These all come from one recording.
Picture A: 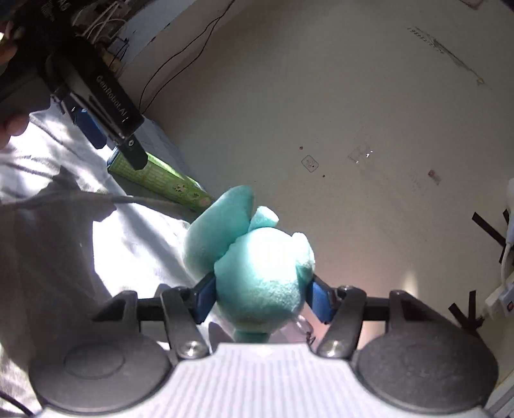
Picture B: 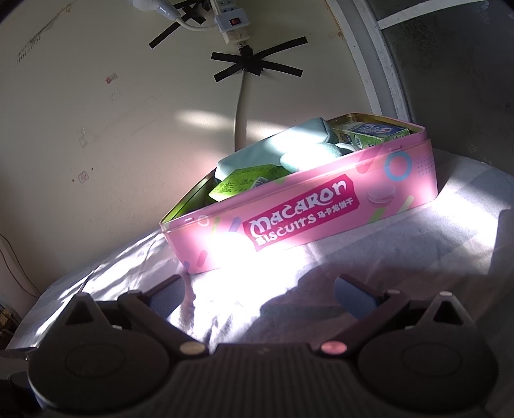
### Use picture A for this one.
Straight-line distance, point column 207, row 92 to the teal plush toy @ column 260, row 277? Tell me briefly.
Estimated: 63.0cm.

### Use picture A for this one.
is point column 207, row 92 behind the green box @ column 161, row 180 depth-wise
Yes.

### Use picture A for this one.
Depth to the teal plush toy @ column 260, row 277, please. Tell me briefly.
Maybe 11.5cm.

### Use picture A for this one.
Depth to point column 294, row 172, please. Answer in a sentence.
Point column 294, row 172 sits about 49.0cm away.

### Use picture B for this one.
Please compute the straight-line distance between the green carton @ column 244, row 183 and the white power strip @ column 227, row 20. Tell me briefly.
Roughly 36.3cm in a straight line.

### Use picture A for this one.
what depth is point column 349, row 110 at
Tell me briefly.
Maybe 45.7cm.

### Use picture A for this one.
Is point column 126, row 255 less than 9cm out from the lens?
No.

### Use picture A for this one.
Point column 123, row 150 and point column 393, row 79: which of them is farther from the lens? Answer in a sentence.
The farther one is point column 393, row 79.

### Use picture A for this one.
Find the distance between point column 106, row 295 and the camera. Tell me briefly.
About 14.7cm from the camera.

